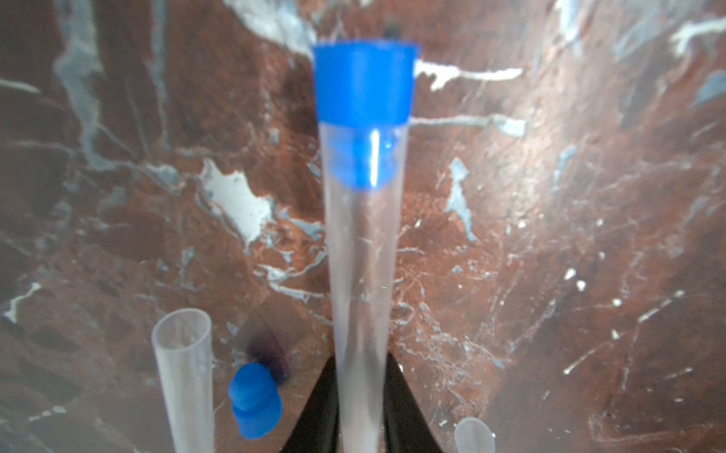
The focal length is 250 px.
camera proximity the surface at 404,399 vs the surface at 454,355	the surface at 404,399
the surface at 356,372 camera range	8.2 cm
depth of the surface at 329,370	8.1 cm
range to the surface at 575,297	7.7 cm
